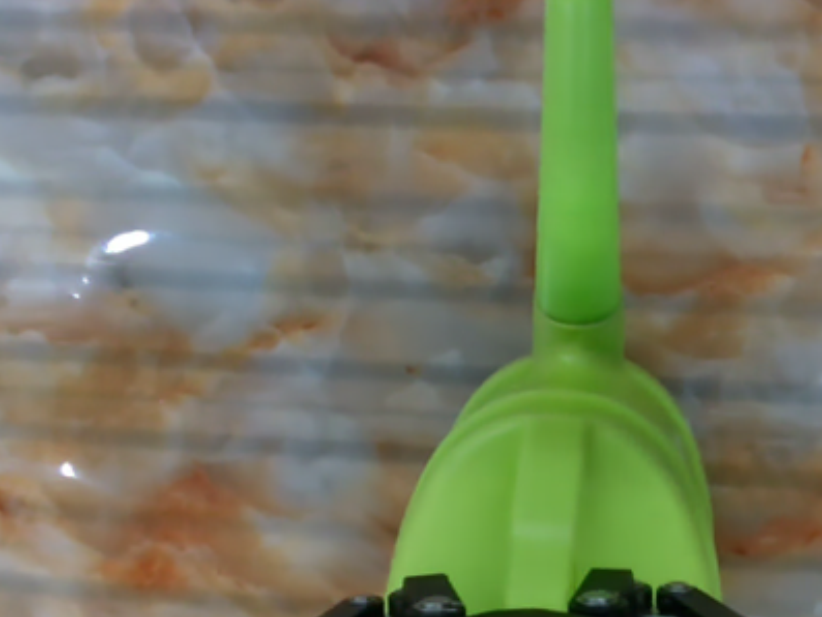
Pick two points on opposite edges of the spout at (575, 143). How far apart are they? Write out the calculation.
Real span ≈ 2.6 cm
Edge pixels: (541, 143), (615, 143)
Span in pixels = 615 − 541 = 74 px
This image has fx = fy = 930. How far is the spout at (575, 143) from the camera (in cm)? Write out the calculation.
Depth = focal length × real span ÷ span in pixels = 930 × 2.6 ÷ 74 = 32.7 cm
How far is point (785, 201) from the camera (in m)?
0.420
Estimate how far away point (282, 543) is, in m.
0.466
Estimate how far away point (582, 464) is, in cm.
28.5
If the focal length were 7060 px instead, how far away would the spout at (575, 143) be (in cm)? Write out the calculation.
Depth = focal length × real span ÷ span in pixels = 7060 × 2.6 ÷ 74 = 248.1 cm
